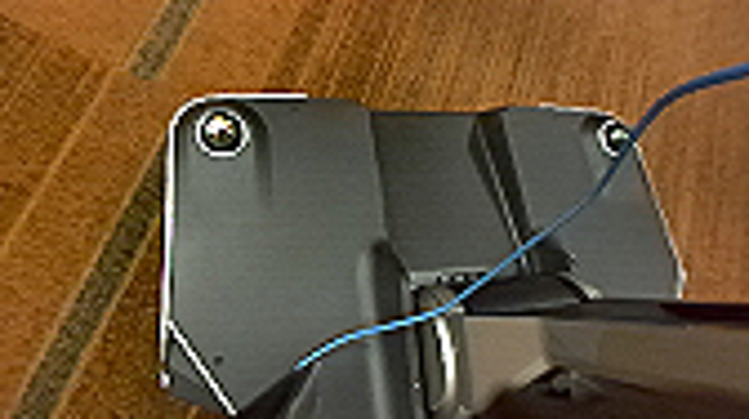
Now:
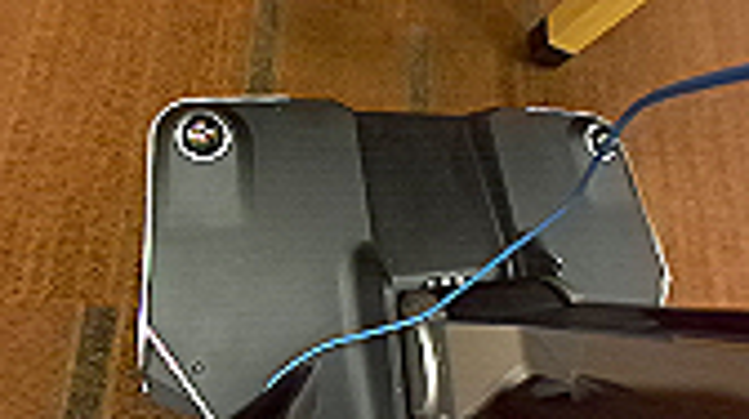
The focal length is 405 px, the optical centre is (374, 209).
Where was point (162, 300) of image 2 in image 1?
[184, 295]
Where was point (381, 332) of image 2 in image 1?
[399, 325]
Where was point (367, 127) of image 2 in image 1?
[381, 125]
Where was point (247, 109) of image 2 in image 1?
[264, 106]
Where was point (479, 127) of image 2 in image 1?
[491, 126]
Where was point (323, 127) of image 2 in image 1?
[338, 125]
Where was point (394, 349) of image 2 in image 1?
[411, 343]
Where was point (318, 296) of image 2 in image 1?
[337, 290]
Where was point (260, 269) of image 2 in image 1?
[279, 264]
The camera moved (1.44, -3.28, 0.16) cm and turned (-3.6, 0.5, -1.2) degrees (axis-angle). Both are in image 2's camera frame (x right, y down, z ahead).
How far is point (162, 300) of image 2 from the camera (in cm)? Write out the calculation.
In image 1: (184, 295)
Lens distortion: small
With the camera's turn undone = (184, 295) rotated by (3.6, -0.5, 1.2) degrees = (180, 265)
Shift in y = 265 - 300 = -35 px
Pixels from centre = 265 - 209 = 56 px
Depth = (focal length * move down - pixels from centre * move ahead) / shift = (405 * (-3.28) - 56 * 0.16) / (-35) = (-1328.4 - 8.96) / (-35) = -1337.36 / (-35) = 38.2 cm
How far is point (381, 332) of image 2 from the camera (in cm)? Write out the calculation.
In image 1: (399, 325)
Lens distortion: small
With the camera's turn undone = (399, 325) rotated by (3.6, -0.5, 1.2) degrees = (393, 298)
Shift in y = 298 - 332 = -34 px
Pixels from centre = 298 - 209 = 89 px
Depth = (focal length * move down - pixels from centre * move ahead) / shift = (405 * (-3.28) - 89 * 0.16) / (-34) = (-1328.4 - 14.24) / (-34) = -1342.64 / (-34) = 39.5 cm
